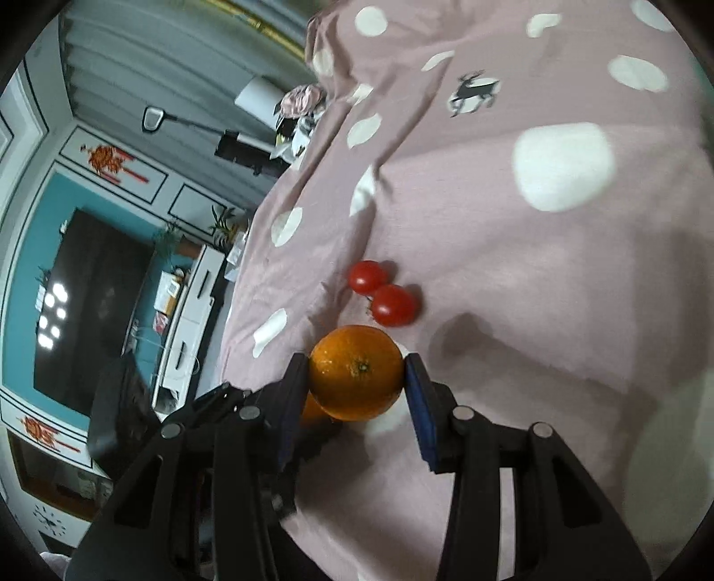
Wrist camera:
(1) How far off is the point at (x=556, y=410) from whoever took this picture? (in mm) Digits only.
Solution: 100
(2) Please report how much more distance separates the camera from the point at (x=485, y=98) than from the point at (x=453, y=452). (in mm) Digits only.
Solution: 150
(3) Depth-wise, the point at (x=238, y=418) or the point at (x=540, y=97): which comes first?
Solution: point at (x=238, y=418)
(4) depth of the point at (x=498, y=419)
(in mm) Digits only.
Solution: 121
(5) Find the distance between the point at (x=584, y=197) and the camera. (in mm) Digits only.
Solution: 110
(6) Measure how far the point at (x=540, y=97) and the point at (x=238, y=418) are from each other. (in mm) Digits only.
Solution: 312
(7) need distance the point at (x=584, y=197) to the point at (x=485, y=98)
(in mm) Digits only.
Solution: 182
